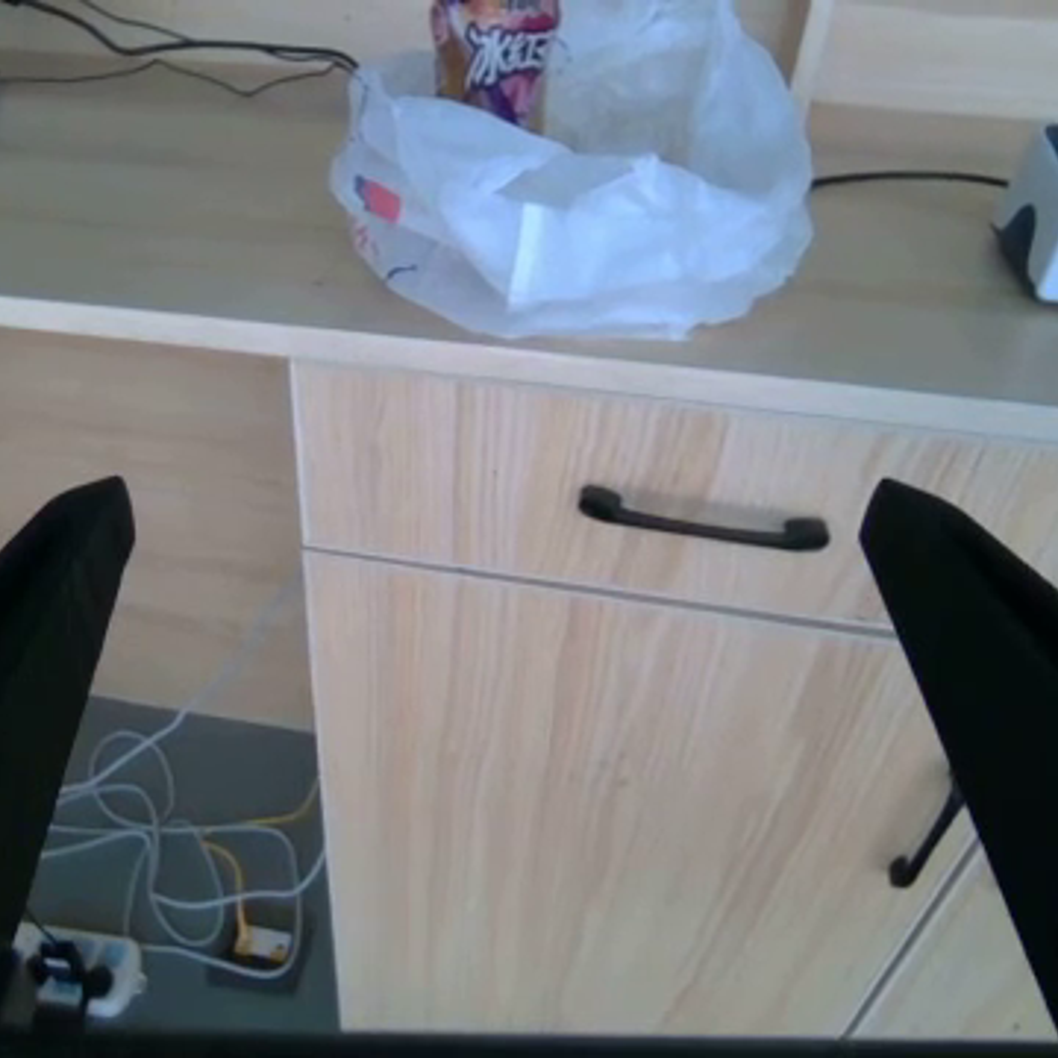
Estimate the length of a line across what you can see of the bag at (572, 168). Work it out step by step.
True size ≈ 22.2 cm
Edge pixels: (333, 168), (809, 168)
Apparent size = 809 - 333 = 476 px
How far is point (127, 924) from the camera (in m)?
1.114
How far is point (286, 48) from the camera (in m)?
0.749
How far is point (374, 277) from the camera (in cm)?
48.3
